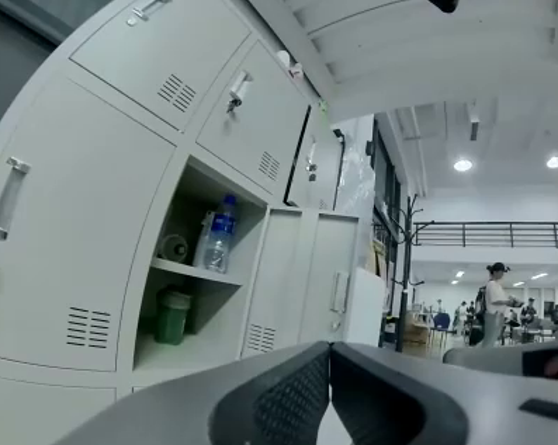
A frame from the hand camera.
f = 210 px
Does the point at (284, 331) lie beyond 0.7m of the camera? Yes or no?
no

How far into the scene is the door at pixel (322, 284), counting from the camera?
0.48m

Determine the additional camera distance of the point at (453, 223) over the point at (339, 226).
4.27m

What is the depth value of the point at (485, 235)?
4.19m

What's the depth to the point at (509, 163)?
3.64m

